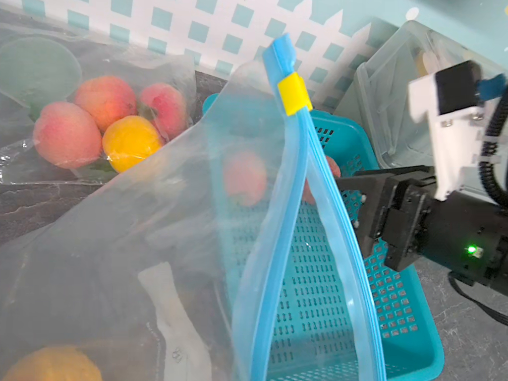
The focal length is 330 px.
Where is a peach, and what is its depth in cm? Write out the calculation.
Location: (68, 142)
Opposite edges: (54, 165), (82, 109)
Size in pixels = √((82 − 54)² + (165 − 109)²) = 63 px
Actual size ≈ 6.6 cm
Distance from the camera = focal length × actual size / size in pixels = 330 × 6.6 / 63 = 34.6 cm
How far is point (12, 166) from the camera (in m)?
0.382
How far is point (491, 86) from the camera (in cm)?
22.7
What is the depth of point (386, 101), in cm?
52.7
